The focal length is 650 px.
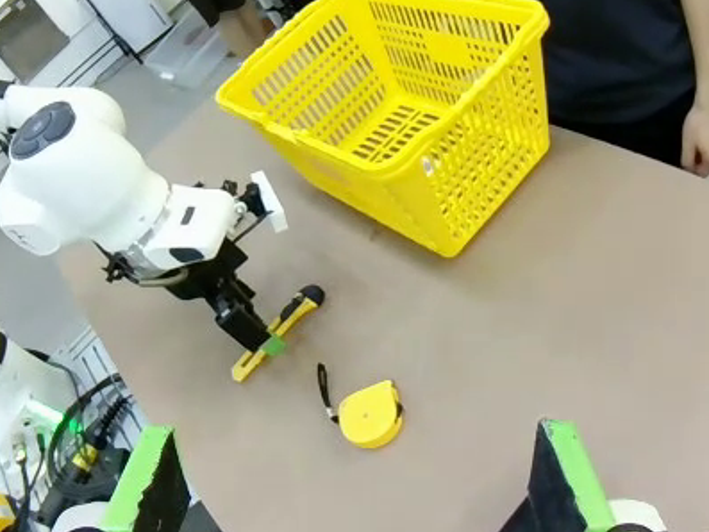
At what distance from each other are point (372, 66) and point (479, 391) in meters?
0.496

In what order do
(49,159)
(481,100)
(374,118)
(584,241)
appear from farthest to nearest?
(374,118) → (584,241) → (481,100) → (49,159)

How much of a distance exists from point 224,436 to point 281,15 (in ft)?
9.633

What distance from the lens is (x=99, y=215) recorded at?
52.6cm

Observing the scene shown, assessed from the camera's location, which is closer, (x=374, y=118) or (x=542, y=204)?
(x=542, y=204)

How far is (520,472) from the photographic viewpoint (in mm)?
530

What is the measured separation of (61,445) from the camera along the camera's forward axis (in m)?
0.986

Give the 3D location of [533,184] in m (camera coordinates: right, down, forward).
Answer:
(0.203, -0.091, 0.712)

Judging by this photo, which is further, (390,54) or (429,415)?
(390,54)

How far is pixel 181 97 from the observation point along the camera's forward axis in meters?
3.362

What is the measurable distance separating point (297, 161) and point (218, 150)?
336mm

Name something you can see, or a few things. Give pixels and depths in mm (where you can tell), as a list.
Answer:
- yellow-and-black utility knife [277,325]
- yellow basket [392,106]: 900 mm
- yellow tape measure [365,413]: 610 mm

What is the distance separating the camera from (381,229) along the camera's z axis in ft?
2.569

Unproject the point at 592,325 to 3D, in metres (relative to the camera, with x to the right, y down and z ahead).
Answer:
(0.224, 0.058, 0.582)

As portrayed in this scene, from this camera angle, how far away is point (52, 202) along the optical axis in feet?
1.676

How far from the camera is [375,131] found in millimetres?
891

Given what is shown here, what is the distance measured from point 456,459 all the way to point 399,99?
532mm

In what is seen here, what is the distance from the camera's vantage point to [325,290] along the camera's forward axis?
76.3 centimetres
